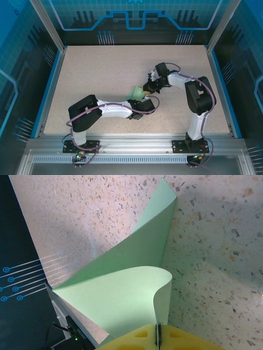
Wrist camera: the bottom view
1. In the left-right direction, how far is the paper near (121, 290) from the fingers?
2.1cm left
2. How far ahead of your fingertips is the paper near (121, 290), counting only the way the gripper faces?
Approximately 2.2cm
